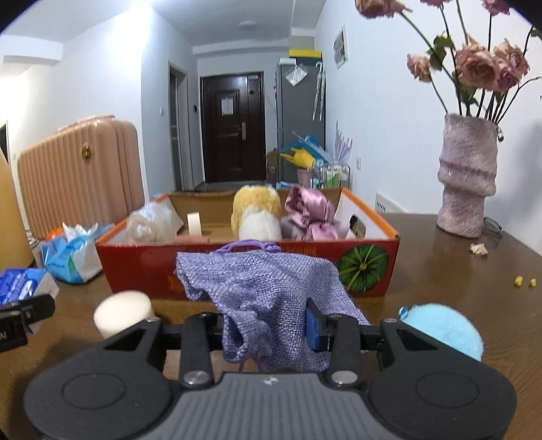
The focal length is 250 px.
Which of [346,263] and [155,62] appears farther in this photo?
[155,62]

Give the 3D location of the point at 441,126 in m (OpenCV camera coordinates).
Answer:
(0.623, -0.435, 0.694)

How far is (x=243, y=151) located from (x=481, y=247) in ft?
14.860

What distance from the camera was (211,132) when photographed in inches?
167.59

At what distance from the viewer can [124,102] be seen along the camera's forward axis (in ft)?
6.781

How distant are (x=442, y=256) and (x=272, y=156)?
377.3cm

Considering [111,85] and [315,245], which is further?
[111,85]

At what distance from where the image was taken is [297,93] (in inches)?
99.05

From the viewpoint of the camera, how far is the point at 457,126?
0.339 m

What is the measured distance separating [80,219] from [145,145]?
7.986ft

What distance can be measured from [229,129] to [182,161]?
117.0 cm

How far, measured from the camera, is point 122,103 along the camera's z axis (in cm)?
206.6

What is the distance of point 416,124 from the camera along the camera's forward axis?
0.870m

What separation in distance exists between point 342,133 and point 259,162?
2.710 metres

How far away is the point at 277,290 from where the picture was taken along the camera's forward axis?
0.388 ft

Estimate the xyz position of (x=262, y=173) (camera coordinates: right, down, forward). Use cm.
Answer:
(-17.8, -132.5, 460.8)

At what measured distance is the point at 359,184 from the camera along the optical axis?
1692mm

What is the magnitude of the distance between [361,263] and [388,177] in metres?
1.190

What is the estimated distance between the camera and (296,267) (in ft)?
0.439

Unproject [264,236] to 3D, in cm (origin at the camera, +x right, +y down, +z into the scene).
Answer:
(-0.8, -0.8, 26.8)

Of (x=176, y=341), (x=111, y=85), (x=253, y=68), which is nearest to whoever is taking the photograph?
(x=176, y=341)

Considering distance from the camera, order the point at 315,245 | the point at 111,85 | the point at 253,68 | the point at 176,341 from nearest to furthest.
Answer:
1. the point at 176,341
2. the point at 315,245
3. the point at 111,85
4. the point at 253,68

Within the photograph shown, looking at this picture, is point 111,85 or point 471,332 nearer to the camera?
point 471,332
